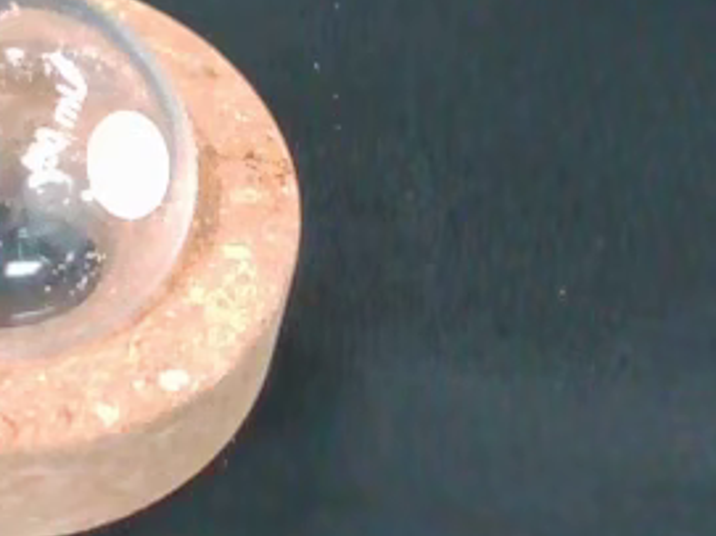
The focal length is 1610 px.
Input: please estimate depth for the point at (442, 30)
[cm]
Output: 29.0 centimeters
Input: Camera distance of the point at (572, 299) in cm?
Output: 26.2 centimeters
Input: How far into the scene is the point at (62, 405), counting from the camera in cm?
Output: 20.1 centimeters
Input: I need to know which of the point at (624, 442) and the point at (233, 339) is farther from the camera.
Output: the point at (624, 442)
